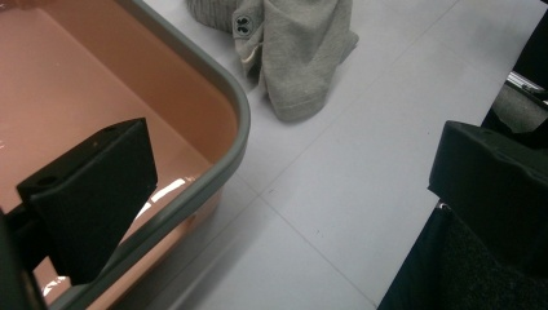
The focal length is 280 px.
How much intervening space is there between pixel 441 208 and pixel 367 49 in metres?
0.179

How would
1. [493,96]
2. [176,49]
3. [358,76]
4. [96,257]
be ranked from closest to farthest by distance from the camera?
[96,257] < [176,49] < [358,76] < [493,96]

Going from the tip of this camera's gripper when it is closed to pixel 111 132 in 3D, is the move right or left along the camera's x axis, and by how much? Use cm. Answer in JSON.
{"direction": "left", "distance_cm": 4.9}

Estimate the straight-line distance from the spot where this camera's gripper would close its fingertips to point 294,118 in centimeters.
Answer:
12.7

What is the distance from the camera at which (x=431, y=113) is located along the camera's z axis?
279 mm

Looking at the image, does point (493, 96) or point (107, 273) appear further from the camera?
point (493, 96)

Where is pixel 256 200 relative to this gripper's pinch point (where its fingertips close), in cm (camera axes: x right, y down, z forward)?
(-1.7, 3.7, 9.1)

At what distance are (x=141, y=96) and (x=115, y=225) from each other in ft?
0.540

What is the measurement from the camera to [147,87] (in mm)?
193

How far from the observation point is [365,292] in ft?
0.603

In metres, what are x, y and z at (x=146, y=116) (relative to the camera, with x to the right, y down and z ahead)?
(-0.096, -0.029, 0.210)

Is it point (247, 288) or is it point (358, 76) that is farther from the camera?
point (358, 76)

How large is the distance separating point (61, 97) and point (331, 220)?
0.216m

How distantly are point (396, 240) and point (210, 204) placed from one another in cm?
14.0

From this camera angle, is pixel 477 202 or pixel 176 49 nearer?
pixel 477 202

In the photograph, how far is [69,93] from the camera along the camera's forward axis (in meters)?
0.206

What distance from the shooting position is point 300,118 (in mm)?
241

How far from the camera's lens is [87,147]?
0.069 meters

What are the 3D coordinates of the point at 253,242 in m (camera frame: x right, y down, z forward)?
(-0.013, 0.057, 0.185)

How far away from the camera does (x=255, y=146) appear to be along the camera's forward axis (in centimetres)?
21.9

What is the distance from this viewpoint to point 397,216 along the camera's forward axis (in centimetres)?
21.6

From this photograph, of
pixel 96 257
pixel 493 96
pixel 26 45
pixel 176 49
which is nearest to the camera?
pixel 96 257

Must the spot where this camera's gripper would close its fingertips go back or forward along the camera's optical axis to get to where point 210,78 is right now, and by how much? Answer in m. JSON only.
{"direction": "forward", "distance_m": 0.032}

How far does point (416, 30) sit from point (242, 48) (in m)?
0.245

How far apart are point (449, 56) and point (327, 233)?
27.8 cm

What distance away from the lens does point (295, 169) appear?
0.217 m

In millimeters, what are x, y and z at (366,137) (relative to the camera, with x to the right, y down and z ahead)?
(81, -16, 246)
